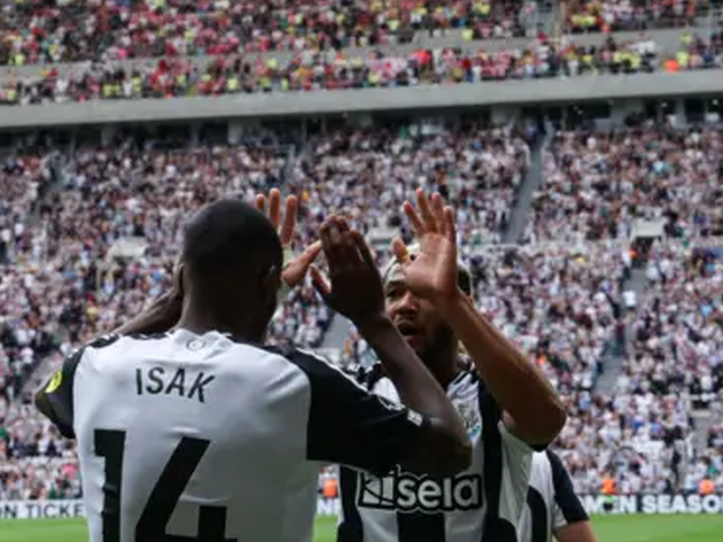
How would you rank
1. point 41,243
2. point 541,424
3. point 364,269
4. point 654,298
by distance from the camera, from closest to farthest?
1. point 364,269
2. point 541,424
3. point 654,298
4. point 41,243

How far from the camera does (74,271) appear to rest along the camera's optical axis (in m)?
52.2

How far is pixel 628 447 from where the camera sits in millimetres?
40694

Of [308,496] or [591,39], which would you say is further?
[591,39]

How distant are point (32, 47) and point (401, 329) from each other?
58.2 m

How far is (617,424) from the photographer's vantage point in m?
41.3

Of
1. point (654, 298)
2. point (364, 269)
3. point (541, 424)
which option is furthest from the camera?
point (654, 298)

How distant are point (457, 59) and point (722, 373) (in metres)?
17.5

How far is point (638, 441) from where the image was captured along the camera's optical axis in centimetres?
4081

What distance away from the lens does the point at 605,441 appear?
40.9 meters

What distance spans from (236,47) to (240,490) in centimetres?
5538

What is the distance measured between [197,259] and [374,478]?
134 cm

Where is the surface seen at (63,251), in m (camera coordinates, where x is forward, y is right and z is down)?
(53.35, -9.83, -0.63)

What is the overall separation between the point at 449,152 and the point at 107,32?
593 inches

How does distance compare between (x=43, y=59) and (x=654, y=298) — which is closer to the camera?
(x=654, y=298)

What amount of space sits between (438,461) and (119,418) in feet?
2.51

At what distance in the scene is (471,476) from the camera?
15.7ft

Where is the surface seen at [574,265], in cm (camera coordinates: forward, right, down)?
(4737, 635, -18)

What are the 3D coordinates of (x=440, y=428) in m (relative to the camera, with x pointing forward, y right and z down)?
(3.78, 0.19, 0.37)

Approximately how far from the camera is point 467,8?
5728cm

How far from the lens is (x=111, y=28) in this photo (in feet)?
200

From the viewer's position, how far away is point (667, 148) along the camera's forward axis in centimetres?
5115

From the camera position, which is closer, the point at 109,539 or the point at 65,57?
the point at 109,539
